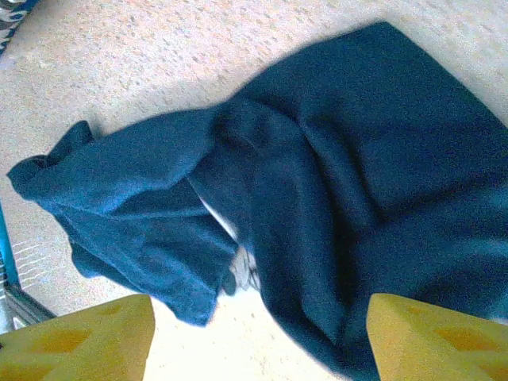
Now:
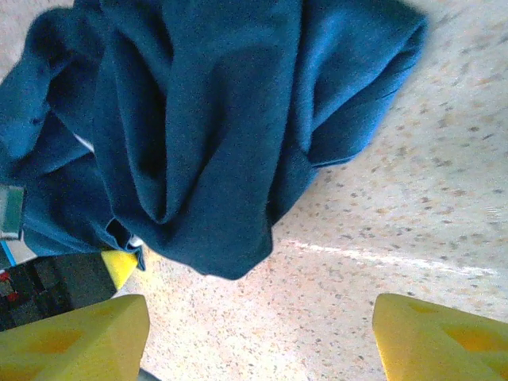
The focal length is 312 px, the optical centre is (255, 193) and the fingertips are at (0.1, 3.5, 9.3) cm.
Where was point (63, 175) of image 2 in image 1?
[161, 222]
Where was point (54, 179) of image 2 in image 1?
[153, 224]
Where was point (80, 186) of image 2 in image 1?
[171, 235]
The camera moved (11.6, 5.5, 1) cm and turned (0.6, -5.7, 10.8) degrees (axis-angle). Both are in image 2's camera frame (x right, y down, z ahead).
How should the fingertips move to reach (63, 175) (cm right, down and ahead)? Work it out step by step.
Same point in image 1: (161, 222)
Lens distortion: small
Corrected for the turn = (161, 222) rotated by (-0.6, 5.7, -10.8) degrees = (201, 238)
Shift in x = 201 − 63 = 138 px
Pixels from centre = 201 − 255 = -54 px
Depth = (focal length × move right − pixels from centre × move ahead) / shift = (312 × 11.6 − (-54) × 1) / 138 = (3619.2 − (-54)) / 138 = 3673.2 / 138 = 26.6 cm
Right of the camera ≈ -16.6 cm
Down from the camera ≈ -1.5 cm
From the fingertips = (right, down, depth) − fingertips = (-16.6, -1.5, 26.6) − (0.1, 3.5, 9.3) = (-16.7, -5.0, 17.3) cm
Would closing now pinch that exact spot? no
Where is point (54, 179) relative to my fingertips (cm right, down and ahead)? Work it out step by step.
Same point in image 1: (153, 224)
Lens distortion: small
Corrected for the turn = (153, 224) rotated by (-0.6, 5.7, -10.8) degrees = (194, 242)
Shift in x = 194 − 54 = 140 px
Pixels from centre = 194 − 255 = -61 px
Depth = (focal length × move right − pixels from centre × move ahead) / shift = (312 × 11.6 − (-61) × 1) / 140 = (3619.2 − (-61)) / 140 = 3680.2 / 140 = 26.3 cm
Right of the camera ≈ -17.2 cm
Down from the camera ≈ -1.2 cm
From the fingertips = (right, down, depth) − fingertips = (-17.2, -1.2, 26.3) − (0.1, 3.5, 9.3) = (-17.3, -4.7, 17.0) cm
Would closing now pinch that exact spot? no
